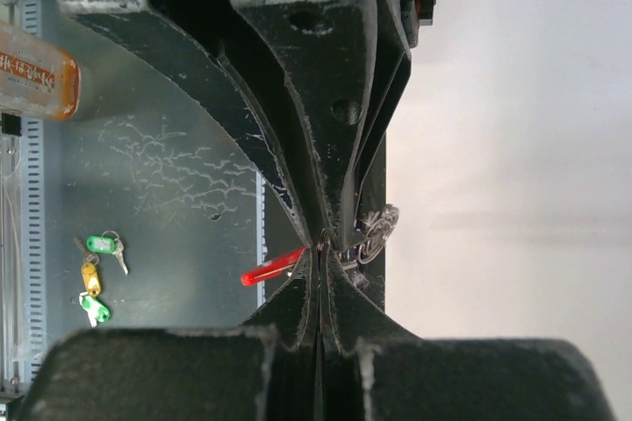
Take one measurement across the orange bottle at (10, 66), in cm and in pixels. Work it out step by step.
Actual size ≈ 9.6 cm
Endpoints: (1, 107), (20, 29)
Size in the image = √((20 − 1)² + (107 − 29)²) = 80 px
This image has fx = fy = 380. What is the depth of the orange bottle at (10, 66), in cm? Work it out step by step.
Distance = focal length × actual size ÷ size in the image = 380 × 9.6 ÷ 80 = 45.6 cm
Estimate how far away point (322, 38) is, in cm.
6.5
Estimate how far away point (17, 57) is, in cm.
43.7
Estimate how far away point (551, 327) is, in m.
0.430
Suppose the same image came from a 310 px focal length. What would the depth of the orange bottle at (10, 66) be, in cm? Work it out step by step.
Distance = focal length × actual size ÷ size in the image = 310 × 9.6 ÷ 80 = 37.2 cm
